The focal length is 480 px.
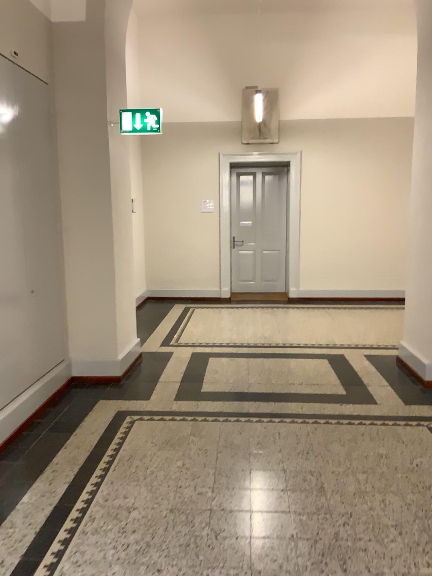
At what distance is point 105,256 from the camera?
4254 millimetres

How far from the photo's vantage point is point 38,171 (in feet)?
11.9

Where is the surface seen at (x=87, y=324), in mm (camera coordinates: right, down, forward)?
(-1145, 334, 4266)

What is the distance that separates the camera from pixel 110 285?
430cm

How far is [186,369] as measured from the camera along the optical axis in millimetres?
4566

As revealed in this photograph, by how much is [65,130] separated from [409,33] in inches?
141

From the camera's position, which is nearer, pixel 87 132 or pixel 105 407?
pixel 105 407

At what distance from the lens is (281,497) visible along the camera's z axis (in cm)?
253

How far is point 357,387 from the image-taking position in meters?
4.11

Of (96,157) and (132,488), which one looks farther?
(96,157)

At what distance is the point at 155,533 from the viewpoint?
225cm

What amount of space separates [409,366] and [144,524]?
3.11 metres

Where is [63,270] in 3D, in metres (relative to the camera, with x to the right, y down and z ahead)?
(-1.32, -0.14, 4.12)

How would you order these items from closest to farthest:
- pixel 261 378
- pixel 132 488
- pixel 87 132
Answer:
1. pixel 132 488
2. pixel 87 132
3. pixel 261 378

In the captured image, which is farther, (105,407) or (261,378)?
(261,378)

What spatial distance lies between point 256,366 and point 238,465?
5.94ft

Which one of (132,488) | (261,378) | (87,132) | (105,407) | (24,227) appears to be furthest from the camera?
(261,378)

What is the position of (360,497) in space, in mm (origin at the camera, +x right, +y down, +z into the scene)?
(750, 1106, 2523)

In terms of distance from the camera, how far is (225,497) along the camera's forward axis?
254cm

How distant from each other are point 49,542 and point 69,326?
2235 millimetres

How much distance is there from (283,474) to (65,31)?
368cm

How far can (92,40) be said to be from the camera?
13.1ft

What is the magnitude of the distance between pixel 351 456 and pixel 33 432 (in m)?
2.10
